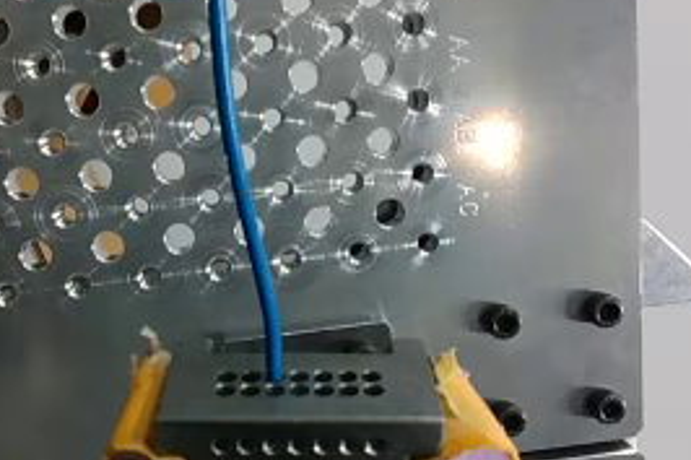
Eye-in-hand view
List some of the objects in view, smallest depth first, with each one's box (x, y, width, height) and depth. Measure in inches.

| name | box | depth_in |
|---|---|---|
| black bolt | [481, 304, 41, 36] | 9.0 |
| black bolt | [582, 294, 41, 33] | 9.1 |
| black bolt | [488, 400, 39, 37] | 9.3 |
| black bolt | [584, 390, 42, 36] | 9.3 |

